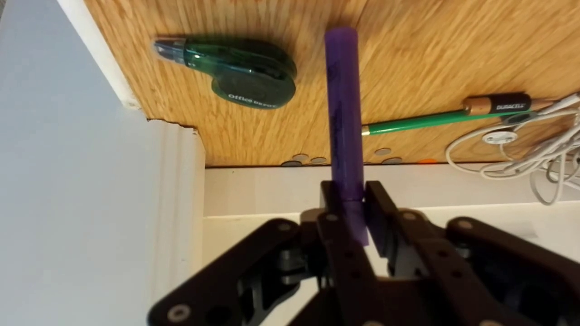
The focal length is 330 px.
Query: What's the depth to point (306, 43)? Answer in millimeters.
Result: 198 mm
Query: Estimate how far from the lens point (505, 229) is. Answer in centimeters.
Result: 39.9 cm
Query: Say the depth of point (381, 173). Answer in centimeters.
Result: 39.4 cm
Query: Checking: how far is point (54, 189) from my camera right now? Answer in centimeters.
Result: 24.4 cm
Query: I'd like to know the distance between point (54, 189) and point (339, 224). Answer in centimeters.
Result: 22.8 cm
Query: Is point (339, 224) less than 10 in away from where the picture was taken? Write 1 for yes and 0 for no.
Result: 1
